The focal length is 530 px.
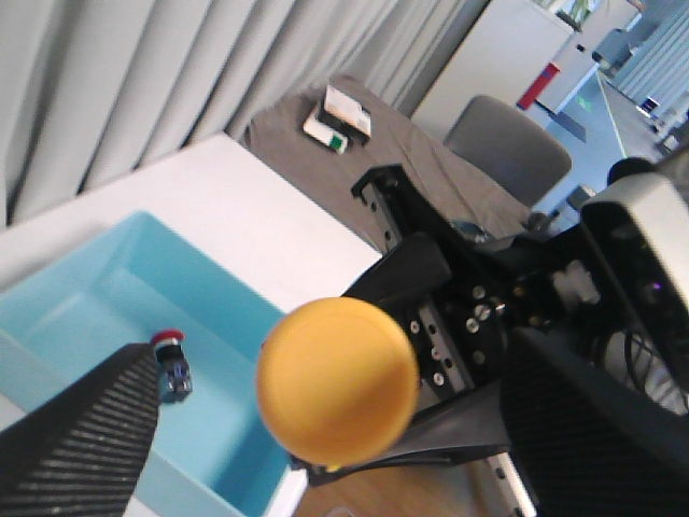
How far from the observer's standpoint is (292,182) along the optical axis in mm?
1113

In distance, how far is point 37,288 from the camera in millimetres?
541

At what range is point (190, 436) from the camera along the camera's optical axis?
1.986ft

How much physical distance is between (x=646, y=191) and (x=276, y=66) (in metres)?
1.000

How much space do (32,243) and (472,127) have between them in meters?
1.663

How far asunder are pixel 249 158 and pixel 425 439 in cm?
95.5

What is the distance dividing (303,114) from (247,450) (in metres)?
0.933

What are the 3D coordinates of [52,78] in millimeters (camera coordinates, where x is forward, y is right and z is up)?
(573, -314, 169)

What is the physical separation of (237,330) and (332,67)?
1.098 m

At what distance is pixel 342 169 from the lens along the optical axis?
4.167ft

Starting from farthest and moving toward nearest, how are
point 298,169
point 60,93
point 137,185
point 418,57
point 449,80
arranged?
point 449,80
point 418,57
point 298,169
point 137,185
point 60,93

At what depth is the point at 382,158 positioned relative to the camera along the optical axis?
143.5 cm

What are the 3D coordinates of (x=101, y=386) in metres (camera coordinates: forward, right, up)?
(0.083, -0.038, -0.024)

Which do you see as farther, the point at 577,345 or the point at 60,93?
the point at 60,93

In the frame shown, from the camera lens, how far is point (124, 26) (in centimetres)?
56.3

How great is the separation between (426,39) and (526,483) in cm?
218.1

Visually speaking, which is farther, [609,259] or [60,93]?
[60,93]

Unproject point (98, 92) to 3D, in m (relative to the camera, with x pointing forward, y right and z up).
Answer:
(0.612, -0.283, 0.164)

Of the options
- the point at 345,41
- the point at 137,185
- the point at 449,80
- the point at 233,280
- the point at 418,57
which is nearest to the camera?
the point at 233,280

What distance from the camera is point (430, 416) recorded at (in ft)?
0.580

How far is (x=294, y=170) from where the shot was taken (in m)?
1.155

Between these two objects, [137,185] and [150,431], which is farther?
[137,185]

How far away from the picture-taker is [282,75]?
1218 mm
